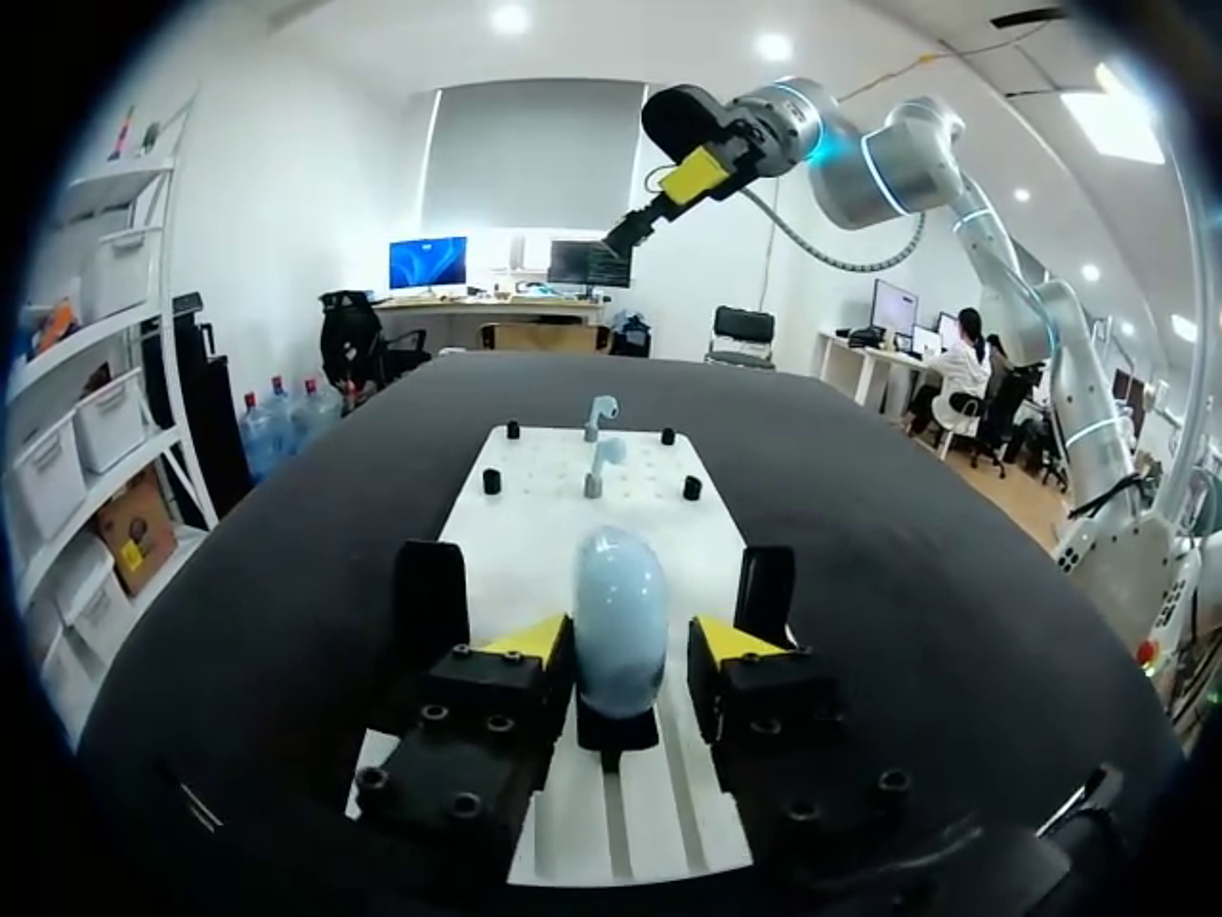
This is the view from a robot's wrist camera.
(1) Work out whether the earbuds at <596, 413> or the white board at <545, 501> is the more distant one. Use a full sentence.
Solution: Between the earbuds at <596, 413> and the white board at <545, 501>, the one lying at greater depth is the earbuds.
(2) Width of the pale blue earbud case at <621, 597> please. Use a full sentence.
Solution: The pale blue earbud case at <621, 597> is roughly 0.024 metres across.
